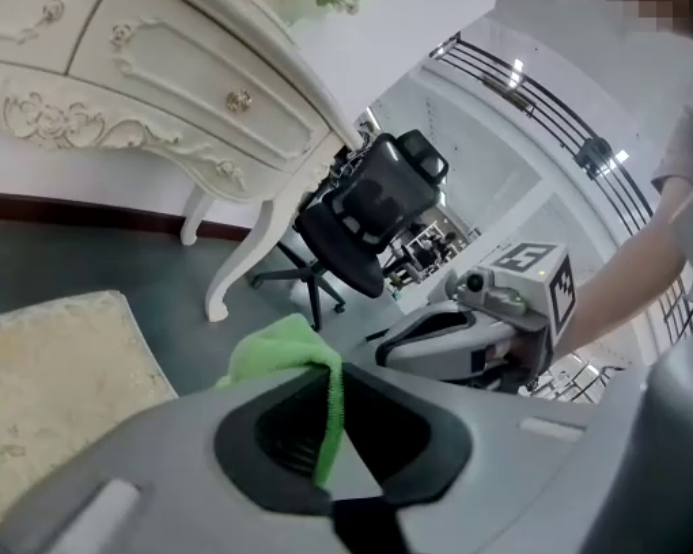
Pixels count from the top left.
**Please report how much more distance separates the camera from the spot at (500, 285) than from the cloth @ (281, 352). Use cm. Answer in a sentence.**
Depth difference is 6.6 cm.

